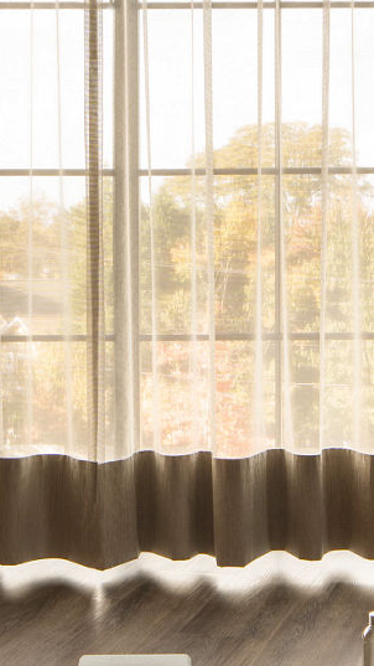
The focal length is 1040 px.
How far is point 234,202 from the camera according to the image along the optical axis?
2.87 m

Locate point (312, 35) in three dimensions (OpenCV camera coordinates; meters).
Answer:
(0.34, -0.81, 2.82)

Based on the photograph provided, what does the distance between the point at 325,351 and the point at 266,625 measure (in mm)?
758

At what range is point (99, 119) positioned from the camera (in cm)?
279

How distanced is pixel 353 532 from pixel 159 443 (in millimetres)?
593

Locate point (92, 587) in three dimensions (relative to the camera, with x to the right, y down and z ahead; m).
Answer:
(-0.25, 0.68, 2.80)

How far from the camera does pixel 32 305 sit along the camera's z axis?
112 inches

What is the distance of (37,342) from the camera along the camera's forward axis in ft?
9.38

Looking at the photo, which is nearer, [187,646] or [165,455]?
[187,646]

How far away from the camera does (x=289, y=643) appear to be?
2.44m

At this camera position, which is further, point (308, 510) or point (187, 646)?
point (308, 510)

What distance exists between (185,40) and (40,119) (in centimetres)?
45

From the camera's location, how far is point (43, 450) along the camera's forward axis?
288cm

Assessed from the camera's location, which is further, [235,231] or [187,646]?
[235,231]

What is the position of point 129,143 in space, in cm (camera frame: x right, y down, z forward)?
(-16, -52, 283)

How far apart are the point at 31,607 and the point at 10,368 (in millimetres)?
633

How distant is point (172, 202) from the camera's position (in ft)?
9.35

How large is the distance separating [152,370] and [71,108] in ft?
2.46

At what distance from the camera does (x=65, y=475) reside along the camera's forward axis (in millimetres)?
2876

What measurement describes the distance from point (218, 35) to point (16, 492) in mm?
1360

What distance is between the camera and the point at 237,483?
9.31 feet
